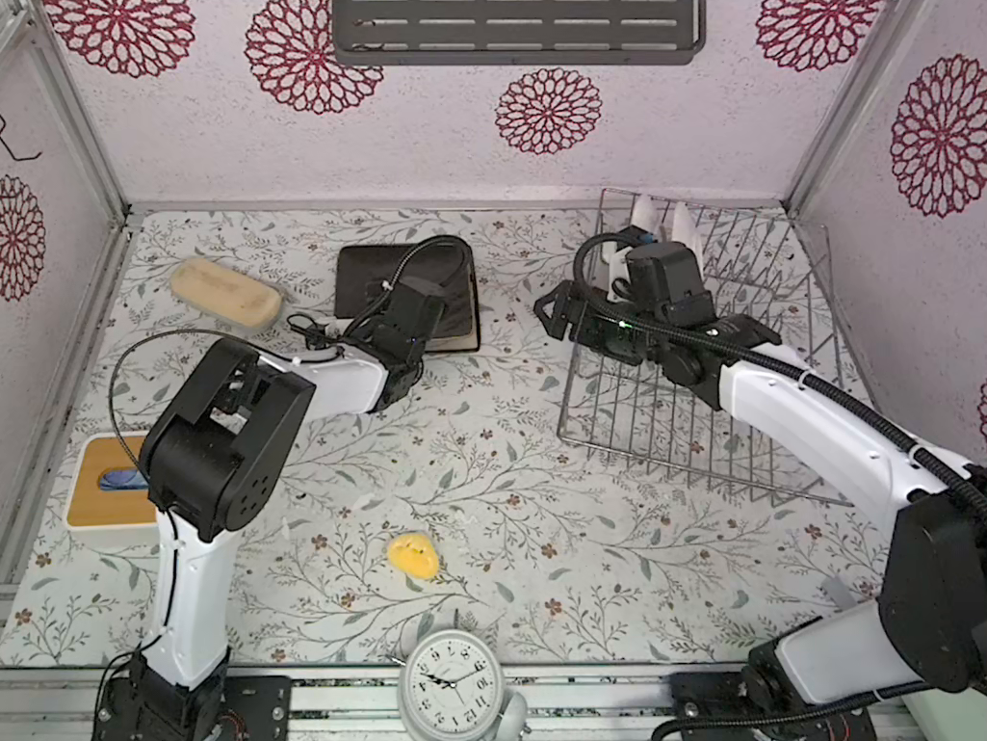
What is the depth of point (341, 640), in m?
0.81
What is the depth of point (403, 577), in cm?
85.2
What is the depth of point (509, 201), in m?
1.28
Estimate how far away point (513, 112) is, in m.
1.15
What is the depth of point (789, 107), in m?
1.14
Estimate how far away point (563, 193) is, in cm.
127.5
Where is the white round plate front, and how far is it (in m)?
(645, 208), 1.008 m
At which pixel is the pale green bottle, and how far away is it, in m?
(970, 737), 0.718 m
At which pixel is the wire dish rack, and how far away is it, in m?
(781, 272), 1.150 m
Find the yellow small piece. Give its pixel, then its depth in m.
(414, 553), 0.840 m
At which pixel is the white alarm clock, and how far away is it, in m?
(452, 698), 0.732 m
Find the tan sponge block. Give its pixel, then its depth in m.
(208, 286), 1.076 m
